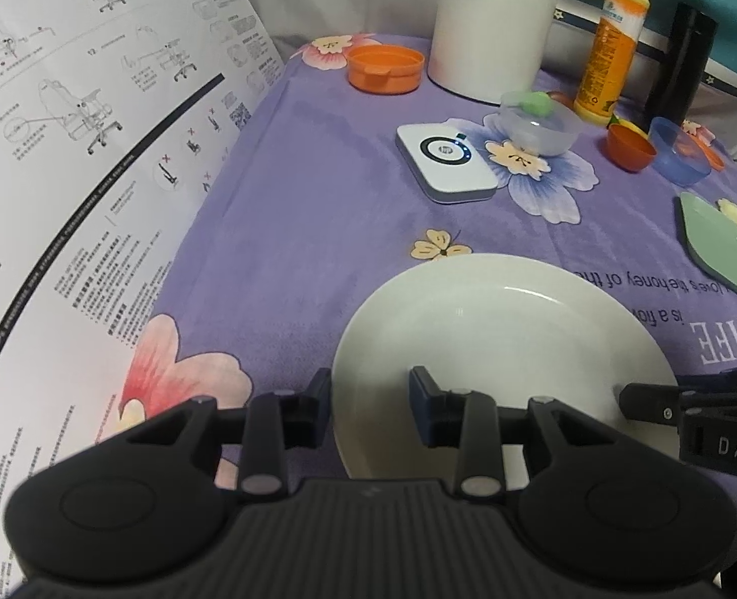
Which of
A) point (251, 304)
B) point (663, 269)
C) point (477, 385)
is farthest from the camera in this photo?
point (663, 269)

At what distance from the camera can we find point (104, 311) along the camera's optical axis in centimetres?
20.9

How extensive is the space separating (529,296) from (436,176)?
0.122 metres

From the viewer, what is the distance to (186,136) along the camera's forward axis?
29.7 centimetres

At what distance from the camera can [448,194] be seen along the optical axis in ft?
0.872

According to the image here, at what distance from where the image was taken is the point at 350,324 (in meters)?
0.175

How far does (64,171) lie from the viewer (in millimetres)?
190

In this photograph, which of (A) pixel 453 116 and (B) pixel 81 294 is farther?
(A) pixel 453 116

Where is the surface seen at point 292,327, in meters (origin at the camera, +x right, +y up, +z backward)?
(-0.044, -0.016, -0.213)

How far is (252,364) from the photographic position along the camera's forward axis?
19.8cm

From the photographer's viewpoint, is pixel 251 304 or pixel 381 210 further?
pixel 381 210

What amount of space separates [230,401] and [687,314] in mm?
339

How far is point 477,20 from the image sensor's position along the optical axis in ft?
1.039

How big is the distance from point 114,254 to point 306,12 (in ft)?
1.604

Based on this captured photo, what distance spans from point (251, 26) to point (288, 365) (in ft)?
1.705

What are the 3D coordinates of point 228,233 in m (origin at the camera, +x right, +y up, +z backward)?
(-0.101, 0.047, -0.254)

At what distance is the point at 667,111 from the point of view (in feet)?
1.141

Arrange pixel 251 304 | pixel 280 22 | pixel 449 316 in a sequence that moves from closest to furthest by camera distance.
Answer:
pixel 449 316
pixel 251 304
pixel 280 22

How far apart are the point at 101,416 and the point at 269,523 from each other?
212 millimetres

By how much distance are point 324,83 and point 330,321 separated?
1.045 ft

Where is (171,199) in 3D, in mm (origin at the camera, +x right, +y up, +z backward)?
(-165, 83, -275)

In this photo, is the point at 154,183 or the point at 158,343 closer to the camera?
the point at 158,343

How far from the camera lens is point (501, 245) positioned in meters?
0.253
